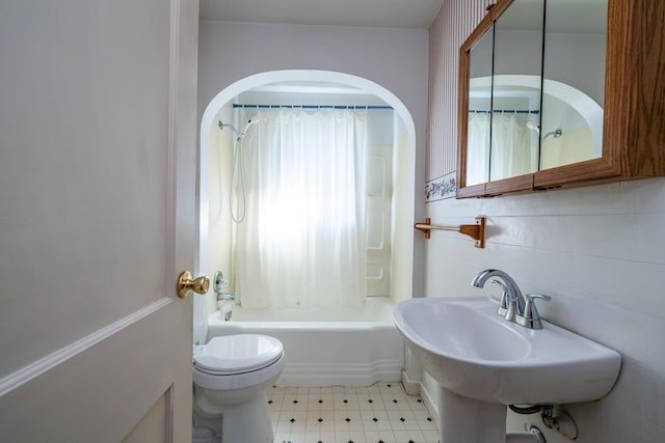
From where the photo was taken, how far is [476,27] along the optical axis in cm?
123

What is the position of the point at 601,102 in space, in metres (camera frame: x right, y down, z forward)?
(0.61, -0.27, 0.66)

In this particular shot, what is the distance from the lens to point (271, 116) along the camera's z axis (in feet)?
8.25

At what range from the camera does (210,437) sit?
1440mm

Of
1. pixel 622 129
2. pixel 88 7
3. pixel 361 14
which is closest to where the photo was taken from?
pixel 88 7

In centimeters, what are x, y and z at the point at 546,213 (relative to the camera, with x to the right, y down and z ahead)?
(65, -3, 89)

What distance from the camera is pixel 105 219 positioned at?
436 millimetres

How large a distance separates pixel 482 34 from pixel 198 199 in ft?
5.35

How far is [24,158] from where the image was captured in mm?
314

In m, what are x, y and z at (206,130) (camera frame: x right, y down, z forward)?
(-0.78, -0.57, 1.81)

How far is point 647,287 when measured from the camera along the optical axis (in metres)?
0.61

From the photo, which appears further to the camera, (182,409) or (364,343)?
(364,343)

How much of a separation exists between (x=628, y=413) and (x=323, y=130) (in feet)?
7.73

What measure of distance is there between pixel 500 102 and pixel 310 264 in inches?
72.9

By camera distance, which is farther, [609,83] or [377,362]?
[377,362]

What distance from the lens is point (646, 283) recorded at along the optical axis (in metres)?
0.62

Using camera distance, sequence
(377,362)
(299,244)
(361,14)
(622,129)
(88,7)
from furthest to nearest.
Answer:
1. (299,244)
2. (377,362)
3. (361,14)
4. (622,129)
5. (88,7)

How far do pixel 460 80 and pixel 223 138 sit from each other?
5.95 feet

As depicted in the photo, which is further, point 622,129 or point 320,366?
point 320,366

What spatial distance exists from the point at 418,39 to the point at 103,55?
1.88 meters

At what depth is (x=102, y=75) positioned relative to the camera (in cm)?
42

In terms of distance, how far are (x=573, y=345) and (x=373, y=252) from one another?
6.66 ft

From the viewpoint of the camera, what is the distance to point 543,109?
0.87 m
